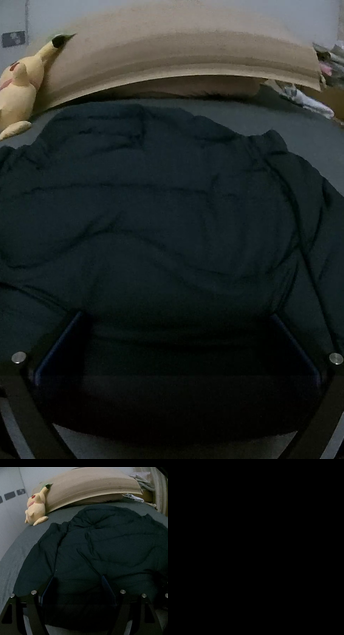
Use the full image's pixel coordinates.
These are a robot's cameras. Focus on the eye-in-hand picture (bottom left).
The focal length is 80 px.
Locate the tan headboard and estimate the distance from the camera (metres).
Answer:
[90, 486], 0.464 metres

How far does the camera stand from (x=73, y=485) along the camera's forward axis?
466 millimetres

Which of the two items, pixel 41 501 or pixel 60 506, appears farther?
pixel 60 506

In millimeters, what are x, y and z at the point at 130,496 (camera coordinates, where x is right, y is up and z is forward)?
(620, 709, 721)

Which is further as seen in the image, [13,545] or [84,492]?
[84,492]

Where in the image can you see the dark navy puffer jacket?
(103, 544)

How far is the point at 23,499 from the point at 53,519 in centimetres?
109.3

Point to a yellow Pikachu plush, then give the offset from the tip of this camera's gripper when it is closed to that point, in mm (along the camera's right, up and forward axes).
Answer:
(36, 509), offset (-306, 327, 289)

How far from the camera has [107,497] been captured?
0.55m

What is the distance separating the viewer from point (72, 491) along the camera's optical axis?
495mm

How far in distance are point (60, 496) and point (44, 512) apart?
0.19m

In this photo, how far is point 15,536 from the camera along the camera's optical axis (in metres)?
0.82

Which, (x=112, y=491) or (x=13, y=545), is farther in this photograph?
(x=112, y=491)

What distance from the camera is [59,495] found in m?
0.51

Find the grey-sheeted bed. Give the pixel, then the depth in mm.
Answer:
[12,570], 192 mm

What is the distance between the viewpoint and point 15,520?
76.2 centimetres

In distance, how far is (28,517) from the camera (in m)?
0.42

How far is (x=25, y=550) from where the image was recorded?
0.26 meters

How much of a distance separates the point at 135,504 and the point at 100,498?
14.03 inches

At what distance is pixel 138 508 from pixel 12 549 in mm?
926

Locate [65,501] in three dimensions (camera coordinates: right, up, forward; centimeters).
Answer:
(-14.6, 41.1, 55.1)
